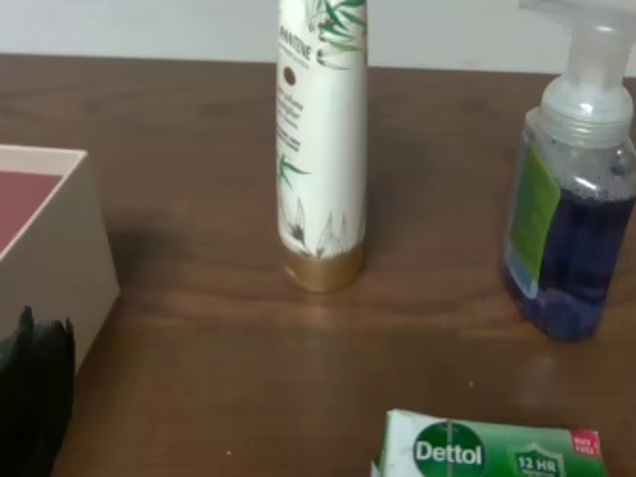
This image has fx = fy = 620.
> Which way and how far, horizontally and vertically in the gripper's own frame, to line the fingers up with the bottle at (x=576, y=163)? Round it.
Aligning the claw with the bottle at (x=576, y=163) in the tool frame takes 9 cm right and 5 cm down.
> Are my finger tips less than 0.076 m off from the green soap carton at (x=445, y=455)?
No
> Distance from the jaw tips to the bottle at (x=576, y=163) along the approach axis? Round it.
18 cm more.
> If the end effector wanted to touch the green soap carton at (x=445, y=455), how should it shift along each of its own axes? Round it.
The fingertips will meet the green soap carton at (x=445, y=455) after a gripper-frame move of 3 cm right, 13 cm down and 9 cm forward.
